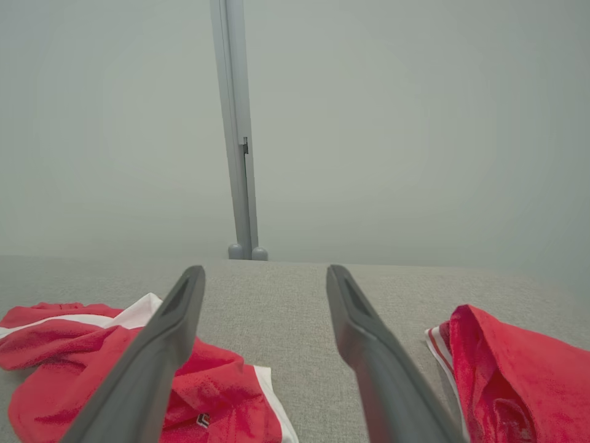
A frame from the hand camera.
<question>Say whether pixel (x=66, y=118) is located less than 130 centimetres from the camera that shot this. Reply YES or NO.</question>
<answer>YES.</answer>
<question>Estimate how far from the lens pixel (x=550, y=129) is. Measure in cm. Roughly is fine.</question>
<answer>60 centimetres.</answer>
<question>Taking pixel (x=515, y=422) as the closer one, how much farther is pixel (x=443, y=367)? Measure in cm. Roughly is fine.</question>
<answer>7 centimetres.</answer>
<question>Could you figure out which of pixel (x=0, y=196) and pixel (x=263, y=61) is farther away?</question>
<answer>Pixel (x=0, y=196).</answer>
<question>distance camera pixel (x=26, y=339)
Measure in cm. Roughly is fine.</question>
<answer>21 centimetres.</answer>
